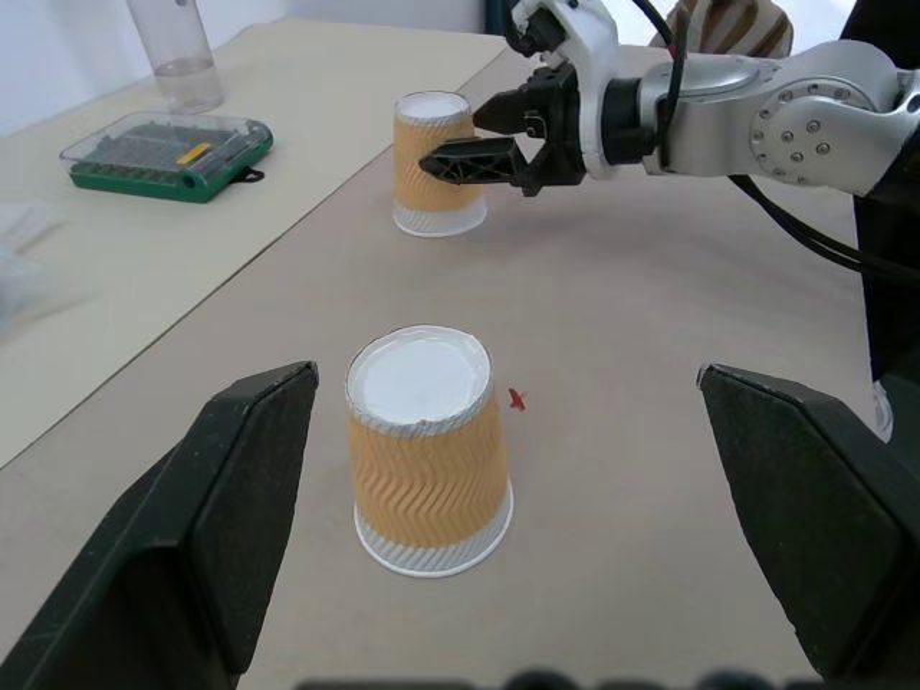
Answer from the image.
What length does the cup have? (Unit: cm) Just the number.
10.1
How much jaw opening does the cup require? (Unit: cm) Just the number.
5.7
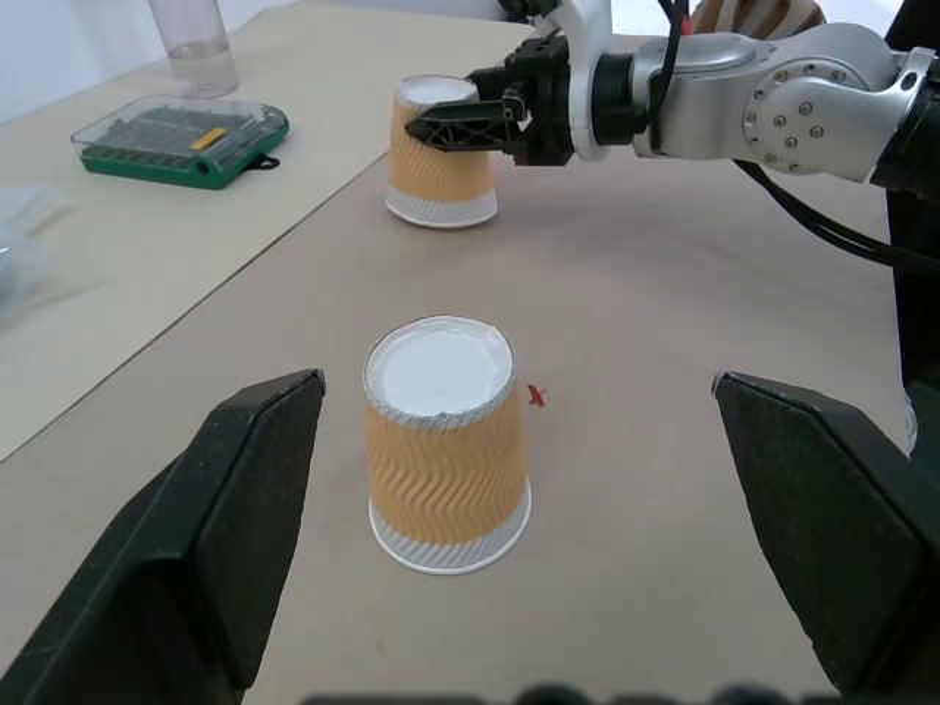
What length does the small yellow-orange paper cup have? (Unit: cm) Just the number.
9.9
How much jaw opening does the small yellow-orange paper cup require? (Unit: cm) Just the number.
5.6
